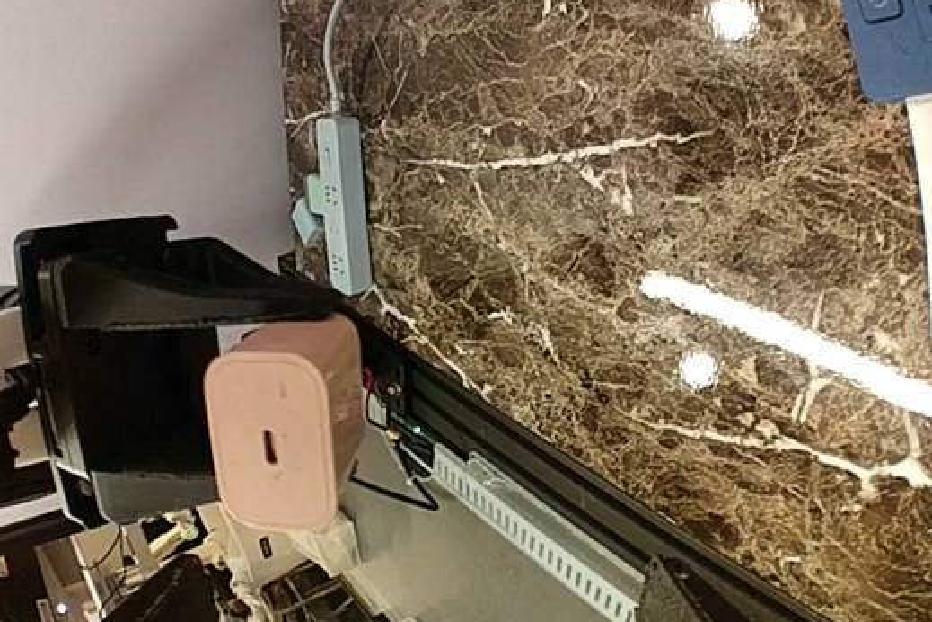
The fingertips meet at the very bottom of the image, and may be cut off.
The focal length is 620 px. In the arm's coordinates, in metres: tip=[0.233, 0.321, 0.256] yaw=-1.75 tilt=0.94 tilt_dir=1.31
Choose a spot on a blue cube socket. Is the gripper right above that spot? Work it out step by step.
Blue cube socket: pixel (914, 20)
Spot straight below the gripper: (874, 273)
Error right in the picture: about 0.019 m
Error up in the picture: about 0.103 m
Picture right, in the arm's axes = (cos(yaw), sin(yaw)) = (cos(-1.75), sin(-1.75)) = (-0.178, -0.984)
Picture up, in the arm's axes = (-sin(yaw), cos(yaw)) = (0.984, -0.178)
Move = error right * picture right + error up * picture up = 0.019 * (-0.178, -0.984) + 0.103 * (0.984, -0.178) = (0.098, -0.037) m
Target = tip + move = (0.233, 0.321) + (0.098, -0.037) = (0.331, 0.284) m
Length of the move = sqrt(0.098^2 + (-0.037)^2) = 0.105 m
Lined up (within 0.02 m)? 0.105 >= 0.02, so no
